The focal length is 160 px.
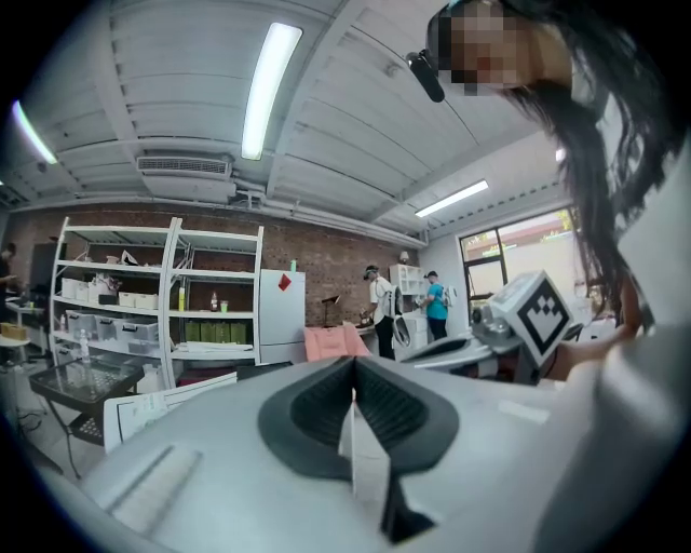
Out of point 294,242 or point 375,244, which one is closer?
point 294,242

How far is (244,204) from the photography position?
2168 mm

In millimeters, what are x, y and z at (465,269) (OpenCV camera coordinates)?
(2915, -184, 3576)

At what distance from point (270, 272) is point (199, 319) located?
110.9 centimetres

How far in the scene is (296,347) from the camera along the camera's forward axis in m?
1.818

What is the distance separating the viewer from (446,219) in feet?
11.374

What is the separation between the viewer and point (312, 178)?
2.181 metres

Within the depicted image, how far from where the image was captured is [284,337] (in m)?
1.763

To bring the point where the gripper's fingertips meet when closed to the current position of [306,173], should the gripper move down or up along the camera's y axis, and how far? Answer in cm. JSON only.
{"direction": "up", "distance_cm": 153.7}

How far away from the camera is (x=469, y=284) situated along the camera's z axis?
3.517m

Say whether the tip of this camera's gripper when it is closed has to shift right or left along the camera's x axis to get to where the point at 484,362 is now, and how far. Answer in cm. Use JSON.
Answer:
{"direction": "right", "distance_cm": 12.8}

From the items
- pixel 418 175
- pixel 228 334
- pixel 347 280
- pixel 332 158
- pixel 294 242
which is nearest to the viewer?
pixel 228 334

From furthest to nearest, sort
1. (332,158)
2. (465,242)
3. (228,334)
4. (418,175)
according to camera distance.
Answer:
1. (465,242)
2. (418,175)
3. (332,158)
4. (228,334)

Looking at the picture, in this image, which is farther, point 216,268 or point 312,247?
point 312,247

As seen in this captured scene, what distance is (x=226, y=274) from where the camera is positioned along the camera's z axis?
4.857 ft

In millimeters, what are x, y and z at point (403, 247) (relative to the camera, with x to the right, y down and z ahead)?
(1421, -765, 4143)

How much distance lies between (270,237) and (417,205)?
275.8 centimetres

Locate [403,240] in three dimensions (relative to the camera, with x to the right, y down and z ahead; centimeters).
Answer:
(126.5, -85.9, 367.4)

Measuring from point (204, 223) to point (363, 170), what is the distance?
247.6cm

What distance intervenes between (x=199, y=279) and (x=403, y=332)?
2.943 m

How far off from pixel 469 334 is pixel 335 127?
2.095 metres

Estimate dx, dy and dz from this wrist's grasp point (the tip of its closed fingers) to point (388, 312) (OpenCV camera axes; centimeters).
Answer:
(54.7, 46.2, 215.7)

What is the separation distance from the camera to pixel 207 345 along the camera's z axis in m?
1.384

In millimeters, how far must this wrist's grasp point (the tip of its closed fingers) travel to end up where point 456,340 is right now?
156

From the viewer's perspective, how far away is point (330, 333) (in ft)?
6.275

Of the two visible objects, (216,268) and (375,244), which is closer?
(216,268)

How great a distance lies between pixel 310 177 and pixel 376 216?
4.849ft
